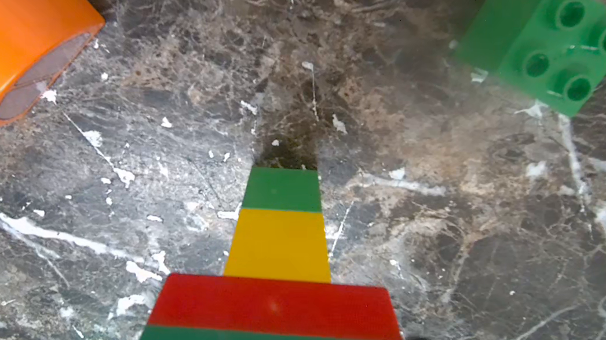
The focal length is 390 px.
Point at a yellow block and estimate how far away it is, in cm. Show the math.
Position in the image: (280, 250)
Opposite edges: (232, 241), (326, 248)
Size in pixels = sqrt((326 - 232)^2 + (248 - 241)^2) = 94 px
Real size ≈ 3.1 cm
Distance from the camera = focal length * real size / size in pixels = 390 * 3.1 / 94 = 12.9 cm
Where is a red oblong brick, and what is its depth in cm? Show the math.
Position in the image: (288, 307)
Opposite edges: (158, 298), (395, 315)
Size in pixels = sqrt((395 - 158)^2 + (315 - 298)^2) = 238 px
Real size ≈ 6.2 cm
Distance from the camera = focal length * real size / size in pixels = 390 * 6.2 / 238 = 10.2 cm
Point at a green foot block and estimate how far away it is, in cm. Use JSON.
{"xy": [546, 37], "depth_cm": 12.4}
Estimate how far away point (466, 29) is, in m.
0.161
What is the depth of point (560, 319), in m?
0.201
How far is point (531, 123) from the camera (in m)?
0.171
